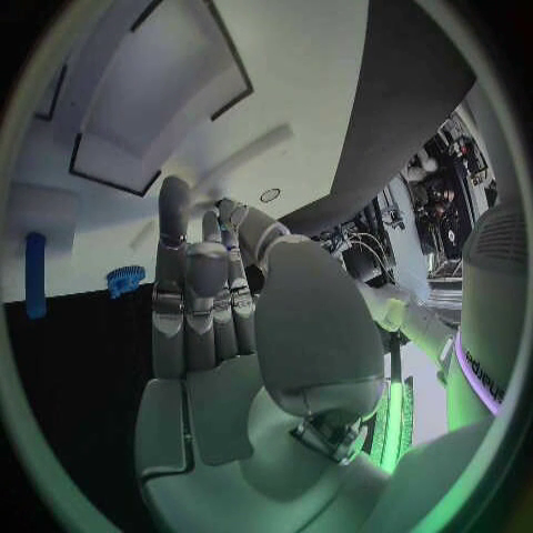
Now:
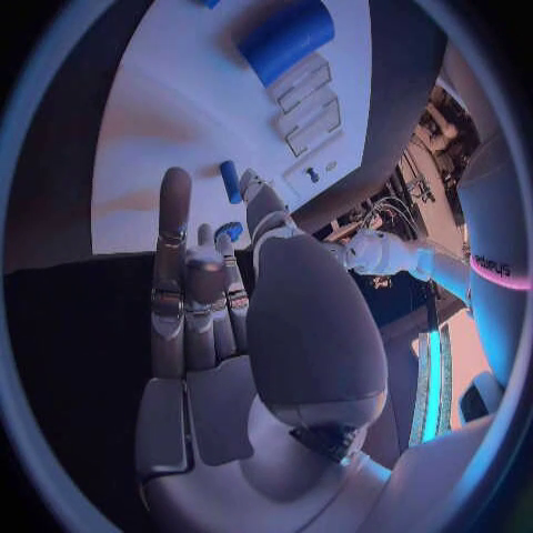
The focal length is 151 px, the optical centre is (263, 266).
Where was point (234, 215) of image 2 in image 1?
[123, 263]
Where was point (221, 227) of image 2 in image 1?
[112, 273]
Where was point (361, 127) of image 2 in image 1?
[335, 128]
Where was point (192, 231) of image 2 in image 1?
[75, 281]
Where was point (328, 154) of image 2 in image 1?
[259, 176]
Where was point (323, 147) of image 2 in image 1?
[242, 161]
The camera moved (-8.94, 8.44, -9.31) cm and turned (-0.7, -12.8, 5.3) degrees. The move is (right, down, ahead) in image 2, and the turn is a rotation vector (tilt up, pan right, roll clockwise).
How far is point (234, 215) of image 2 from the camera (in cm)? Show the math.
In image 1: (123, 263)
Lens distortion: too large to triangulate
Depth: about 27.1 cm
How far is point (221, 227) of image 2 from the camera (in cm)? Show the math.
In image 1: (112, 273)
Lens distortion: too large to triangulate
Depth: about 28.0 cm
